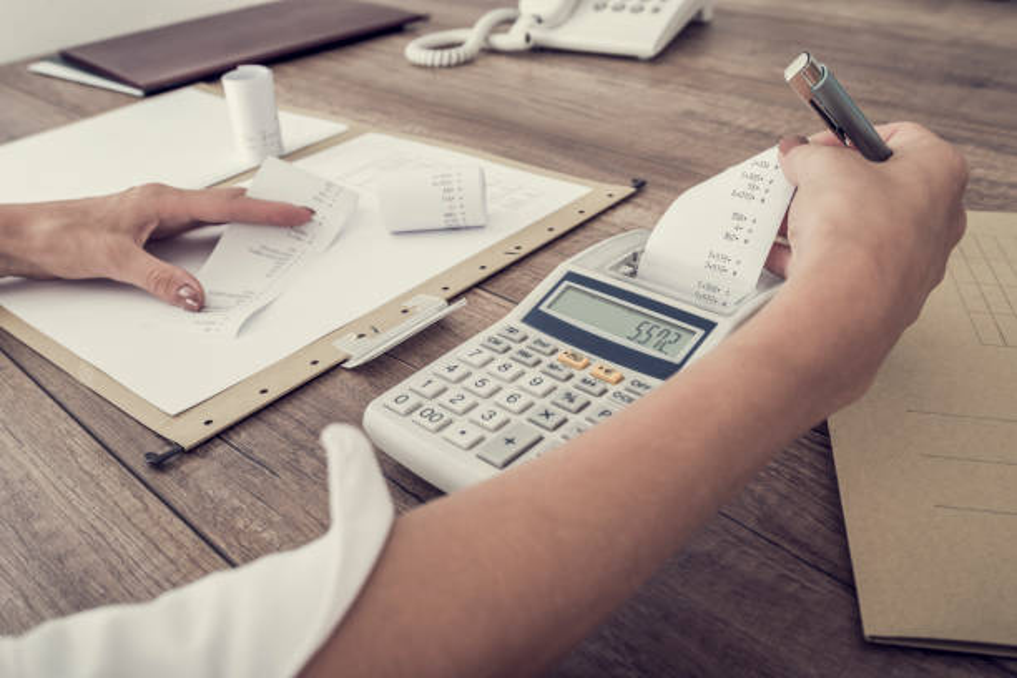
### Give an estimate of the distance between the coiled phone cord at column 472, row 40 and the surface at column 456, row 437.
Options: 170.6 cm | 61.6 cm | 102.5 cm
61.6 cm

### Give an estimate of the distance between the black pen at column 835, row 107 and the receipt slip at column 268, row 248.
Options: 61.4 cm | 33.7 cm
33.7 cm

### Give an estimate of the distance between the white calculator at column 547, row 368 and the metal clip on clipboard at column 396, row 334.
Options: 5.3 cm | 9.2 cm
9.2 cm

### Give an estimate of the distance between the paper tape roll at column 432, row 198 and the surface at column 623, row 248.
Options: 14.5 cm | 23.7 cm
14.5 cm

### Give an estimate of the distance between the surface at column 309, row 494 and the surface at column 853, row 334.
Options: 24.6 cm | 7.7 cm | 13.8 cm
24.6 cm

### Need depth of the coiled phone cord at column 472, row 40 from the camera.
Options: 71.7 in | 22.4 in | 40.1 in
40.1 in

